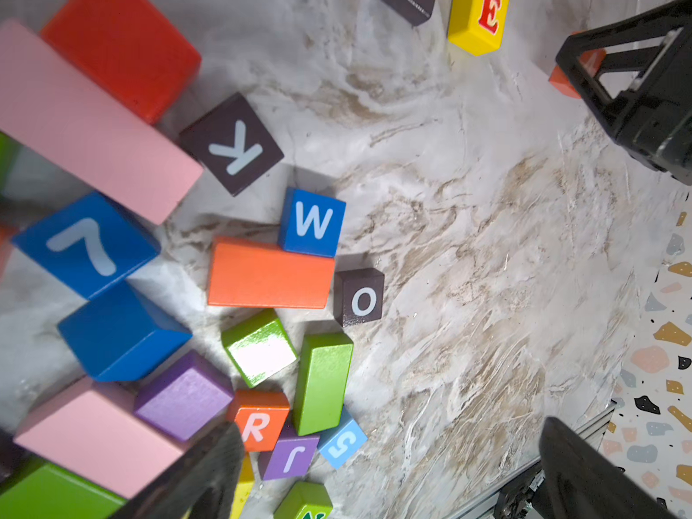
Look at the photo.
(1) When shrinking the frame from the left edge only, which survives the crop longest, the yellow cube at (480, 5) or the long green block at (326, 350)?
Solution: the yellow cube
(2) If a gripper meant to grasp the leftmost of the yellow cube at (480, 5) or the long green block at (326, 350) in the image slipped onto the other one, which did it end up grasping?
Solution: the yellow cube
